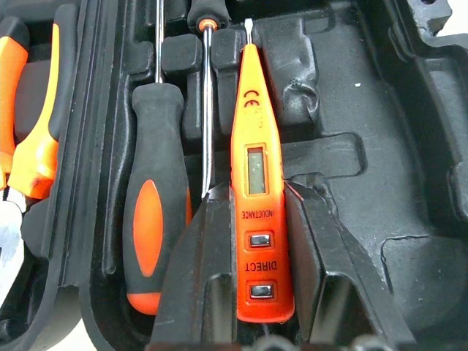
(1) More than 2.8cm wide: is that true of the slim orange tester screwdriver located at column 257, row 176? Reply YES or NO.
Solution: NO.
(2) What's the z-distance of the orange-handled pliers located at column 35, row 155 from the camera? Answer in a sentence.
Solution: The orange-handled pliers located at column 35, row 155 sit about 11.7cm away.
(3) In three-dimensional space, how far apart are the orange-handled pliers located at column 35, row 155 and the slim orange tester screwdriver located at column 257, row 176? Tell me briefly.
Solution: Best guess: 9.3cm.
